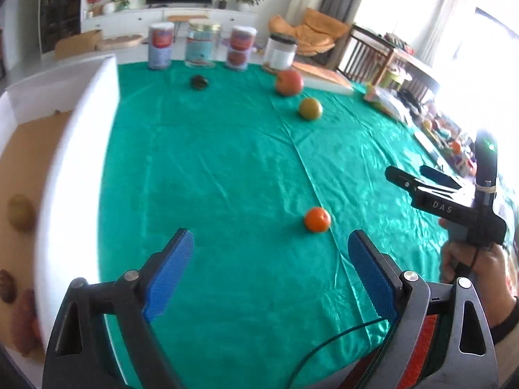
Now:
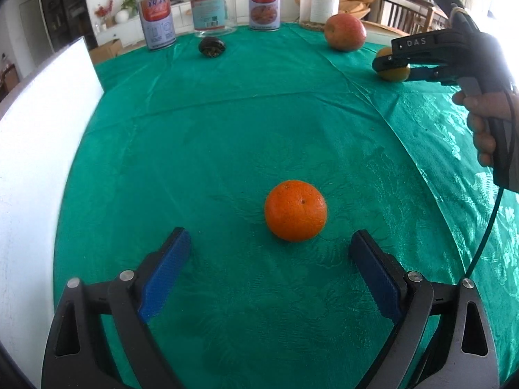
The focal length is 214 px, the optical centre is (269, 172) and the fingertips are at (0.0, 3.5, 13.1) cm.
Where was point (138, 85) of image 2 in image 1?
[149, 101]
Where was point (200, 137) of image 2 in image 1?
[194, 144]
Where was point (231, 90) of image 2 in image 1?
[211, 117]
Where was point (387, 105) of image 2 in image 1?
[301, 136]
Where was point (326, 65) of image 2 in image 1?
[269, 107]
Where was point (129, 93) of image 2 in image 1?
[143, 106]
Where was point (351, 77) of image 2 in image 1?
[282, 116]
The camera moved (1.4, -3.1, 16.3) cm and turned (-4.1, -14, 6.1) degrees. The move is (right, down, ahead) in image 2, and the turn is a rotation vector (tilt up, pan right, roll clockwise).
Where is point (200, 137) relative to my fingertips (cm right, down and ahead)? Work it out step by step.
Same point in image 1: (194, 144)
Lens distortion: small
Corrected for the turn = (194, 144) rotated by (4.1, 14, -6.1) degrees = (245, 135)
Parallax in x = 245 - 200 = 45 px
Pixels from centre = 245 - 269 = -24 px
Depth = (focal length × move right - pixels from centre × move ahead) / parallax = (214 × 1.4 - (-24) × 16.3) / 45 = (299.6 - (-391.2)) / 45 = 690.8 / 45 = 15.4 cm
Right of the camera ≈ -5.2 cm
Down from the camera ≈ -2.6 cm
Offset = (right, down, depth) - fingertips = (-5.2, -2.6, 15.4) - (0.0, 3.5, 13.1) = (-5.2, -6.1, 2.3) cm
Between the fingers? no
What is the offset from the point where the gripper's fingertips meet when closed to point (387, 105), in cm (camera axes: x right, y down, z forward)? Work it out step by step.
Same point in image 1: (301, 136)
Lens distortion: too large to triangulate
Depth by eye ≈ 19.8 cm
Right of the camera ≈ 12.9 cm
Down from the camera ≈ -7.3 cm
Offset = (right, down, depth) - fingertips = (12.9, -7.3, 19.8) - (0.0, 3.5, 13.1) = (12.9, -10.8, 6.7) cm
Between the fingers? no
